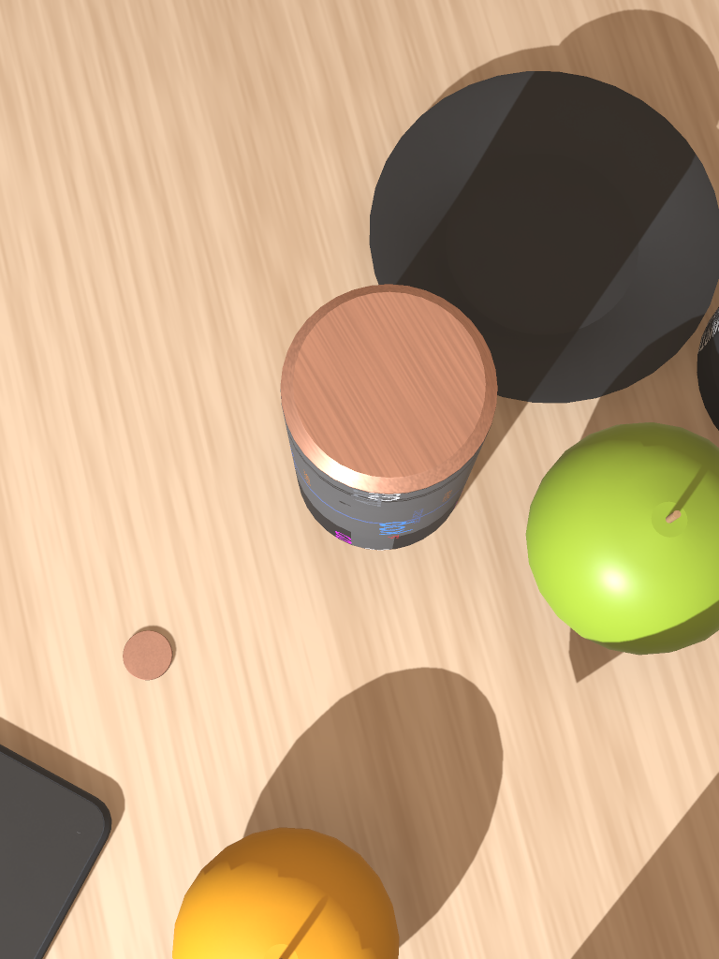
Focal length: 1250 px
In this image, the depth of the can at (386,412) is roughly thirty-eight centimetres.
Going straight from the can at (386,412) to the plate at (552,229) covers eighteen centimetres.
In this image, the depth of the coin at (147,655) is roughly forty-eight centimetres.
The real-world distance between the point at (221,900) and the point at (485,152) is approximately thirty-one centimetres.
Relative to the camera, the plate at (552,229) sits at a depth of fifty-one centimetres.
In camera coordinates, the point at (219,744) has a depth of forty-seven centimetres.
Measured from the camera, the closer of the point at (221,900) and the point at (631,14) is the point at (221,900).
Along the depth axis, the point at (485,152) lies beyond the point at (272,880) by eleven centimetres.
